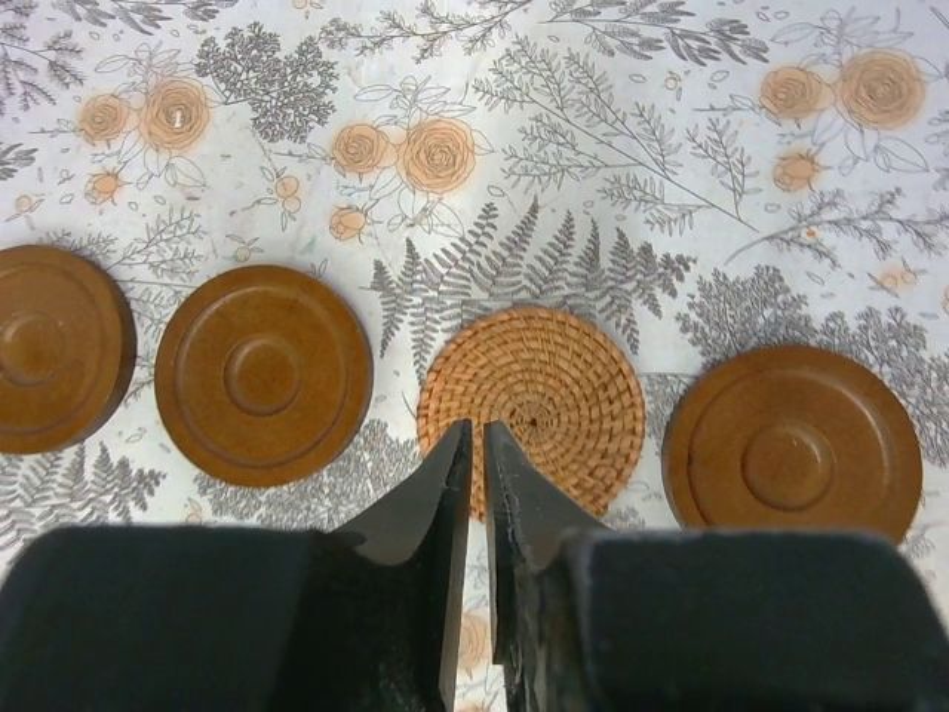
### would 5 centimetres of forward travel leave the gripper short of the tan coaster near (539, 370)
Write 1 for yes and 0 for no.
1

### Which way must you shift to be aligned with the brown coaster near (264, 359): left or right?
Left.

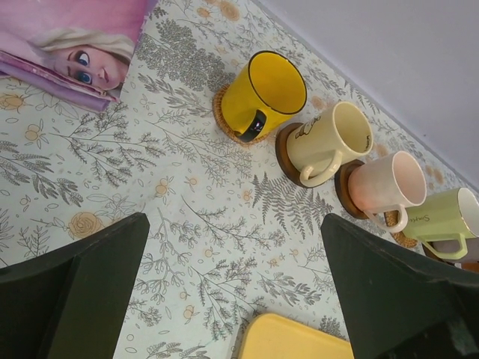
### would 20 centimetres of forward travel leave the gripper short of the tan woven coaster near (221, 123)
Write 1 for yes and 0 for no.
1

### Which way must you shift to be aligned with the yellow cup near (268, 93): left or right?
Right.

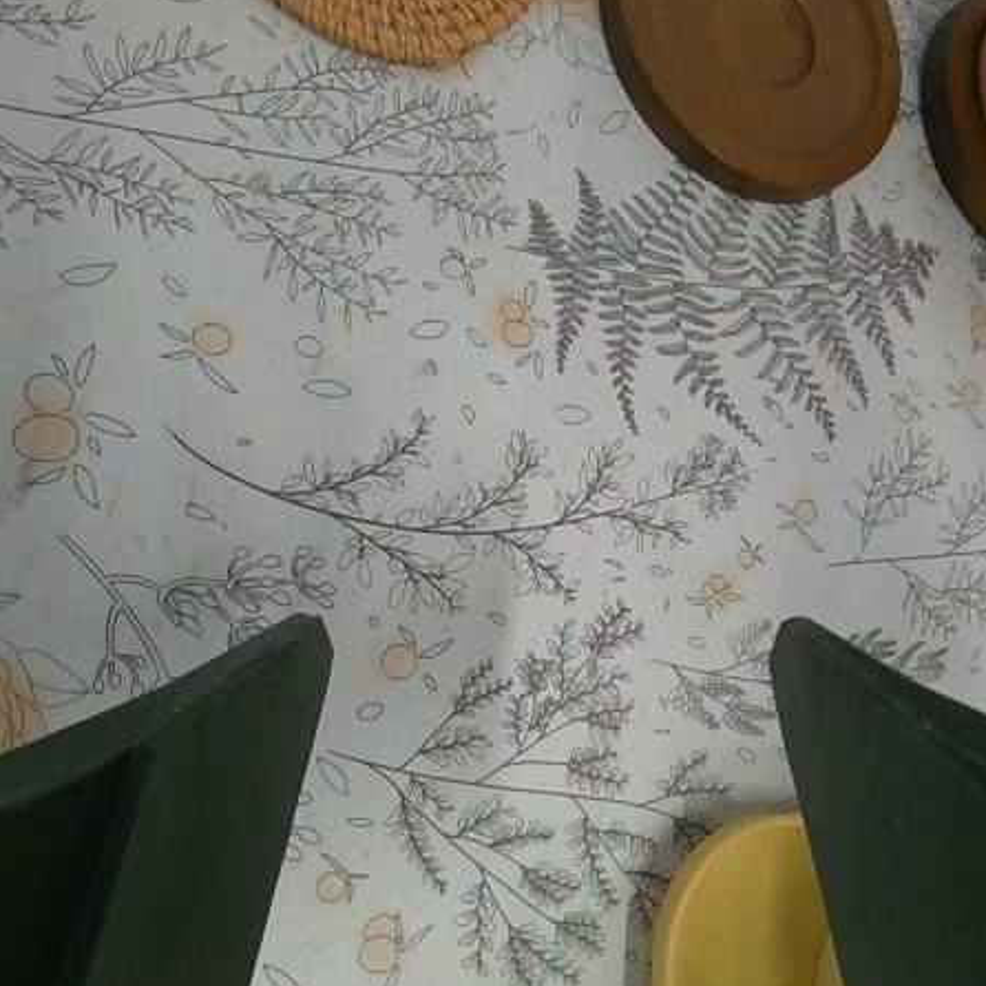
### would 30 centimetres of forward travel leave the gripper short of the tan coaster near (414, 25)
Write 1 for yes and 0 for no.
0

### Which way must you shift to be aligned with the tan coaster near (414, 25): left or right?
Left.

